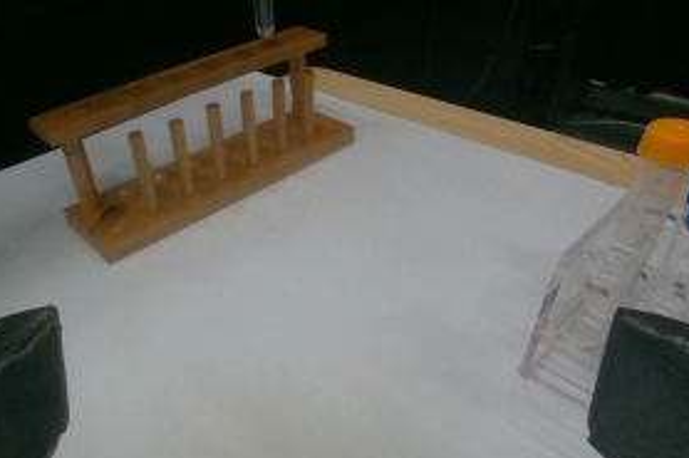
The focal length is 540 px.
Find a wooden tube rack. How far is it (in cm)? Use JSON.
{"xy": [127, 216], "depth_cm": 38.1}
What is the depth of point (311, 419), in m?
0.26
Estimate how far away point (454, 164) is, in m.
0.43
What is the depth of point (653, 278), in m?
0.21
